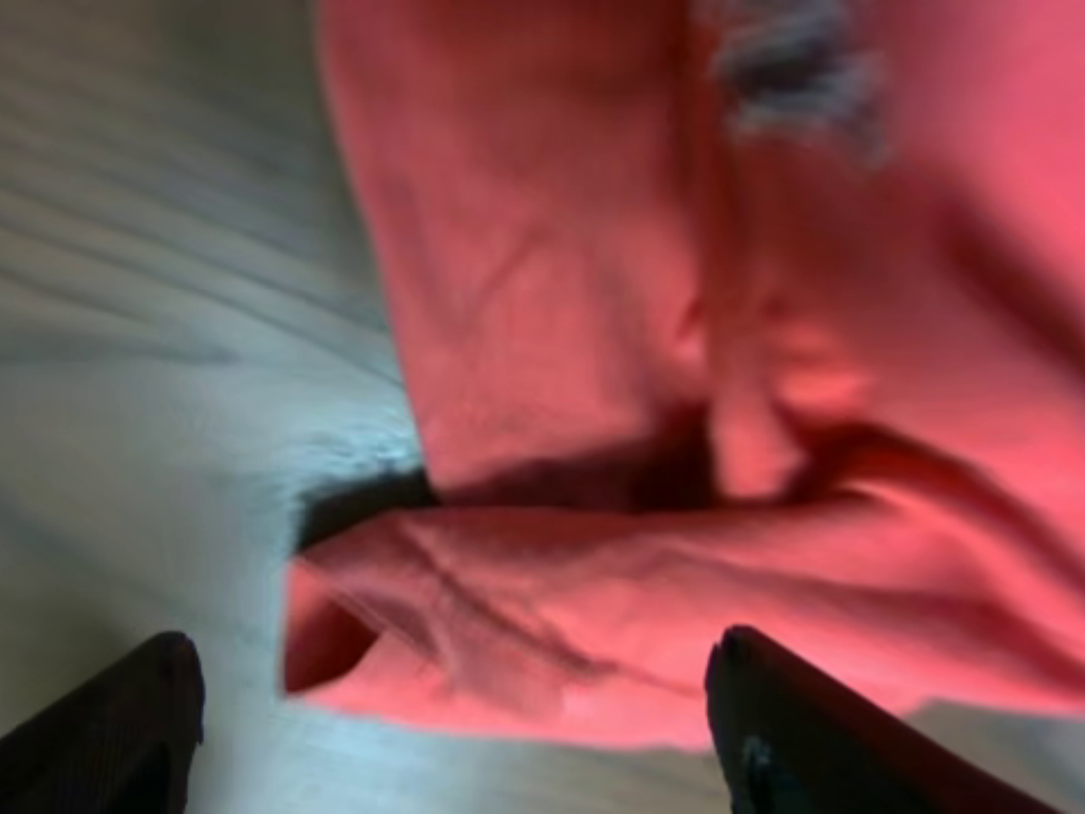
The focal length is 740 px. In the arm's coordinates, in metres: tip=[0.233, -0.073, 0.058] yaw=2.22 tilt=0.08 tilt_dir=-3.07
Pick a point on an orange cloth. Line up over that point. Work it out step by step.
Orange cloth: pixel (790, 365)
Going straight down, the gripper lands at: (438, 443)
Error right in the image ≈ 0.066 m
Error up in the image ≈ 0.024 m
Image right, in the arm's axes = (cos(yaw), sin(yaw)) = (cos(2.22), sin(2.22)) = (-0.605, 0.797)
Image up, in the arm's axes = (-sin(yaw), cos(yaw)) = (-0.797, -0.605)
Move = error right × image right + error up × image up = 0.066 × (-0.605, 0.797) + 0.024 × (-0.797, -0.605) = (-0.059, 0.038) m
Target = tip + move = (0.233, -0.073) + (-0.059, 0.038) = (0.174, -0.035) m
Length of the move = √((-0.059)² + 0.038²) = 0.070 m
Lined up before the move (within 0.02 m)? 0.070 ≥ 0.02, so no
